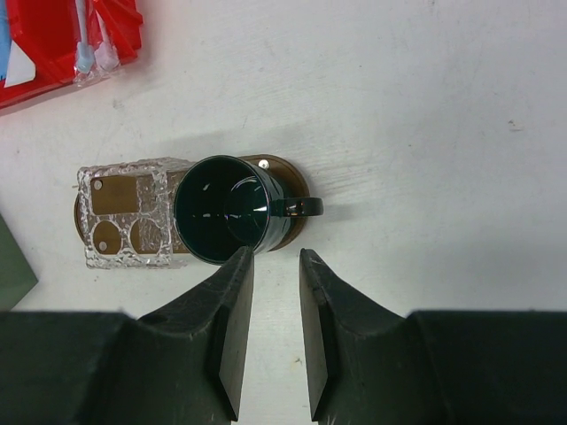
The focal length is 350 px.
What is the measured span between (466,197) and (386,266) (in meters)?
0.10

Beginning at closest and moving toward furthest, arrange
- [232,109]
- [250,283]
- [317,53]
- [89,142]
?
[250,283], [317,53], [232,109], [89,142]

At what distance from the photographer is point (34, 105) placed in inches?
19.64

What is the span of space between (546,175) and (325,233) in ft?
0.67

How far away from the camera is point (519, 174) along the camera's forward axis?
12.14 inches

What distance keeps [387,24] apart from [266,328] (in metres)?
0.34

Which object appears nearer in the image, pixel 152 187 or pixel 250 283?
pixel 250 283

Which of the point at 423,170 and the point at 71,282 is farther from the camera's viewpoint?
the point at 71,282

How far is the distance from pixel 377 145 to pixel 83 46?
1.126 ft

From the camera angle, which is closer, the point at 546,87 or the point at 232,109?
the point at 546,87

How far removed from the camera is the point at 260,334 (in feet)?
1.29

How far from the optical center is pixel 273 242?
0.988 ft

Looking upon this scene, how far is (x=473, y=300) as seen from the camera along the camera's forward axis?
1.058ft

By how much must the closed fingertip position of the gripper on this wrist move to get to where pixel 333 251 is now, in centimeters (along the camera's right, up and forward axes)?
(5.7, -2.3, 21.4)

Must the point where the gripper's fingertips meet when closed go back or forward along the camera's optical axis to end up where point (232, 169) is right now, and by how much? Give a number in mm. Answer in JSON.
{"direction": "forward", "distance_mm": 159}

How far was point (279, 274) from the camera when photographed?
15.08 inches

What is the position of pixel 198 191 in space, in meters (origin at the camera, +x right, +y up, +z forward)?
(-0.073, 0.017, 0.309)

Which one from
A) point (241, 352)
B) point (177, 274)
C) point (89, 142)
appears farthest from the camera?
point (89, 142)

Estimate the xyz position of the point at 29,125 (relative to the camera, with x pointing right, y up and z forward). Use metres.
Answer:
(-0.367, 0.125, 0.502)

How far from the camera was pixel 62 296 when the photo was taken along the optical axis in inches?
19.25

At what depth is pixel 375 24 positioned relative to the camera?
0.34 meters

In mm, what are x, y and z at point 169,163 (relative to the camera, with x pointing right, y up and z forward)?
(-98, 42, 304)

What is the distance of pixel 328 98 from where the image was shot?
1.187 feet

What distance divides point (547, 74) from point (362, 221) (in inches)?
8.07

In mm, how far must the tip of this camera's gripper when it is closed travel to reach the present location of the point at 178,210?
168

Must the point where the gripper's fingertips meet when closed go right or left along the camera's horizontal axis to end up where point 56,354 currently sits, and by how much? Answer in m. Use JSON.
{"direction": "left", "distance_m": 0.017}

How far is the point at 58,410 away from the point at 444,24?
394mm
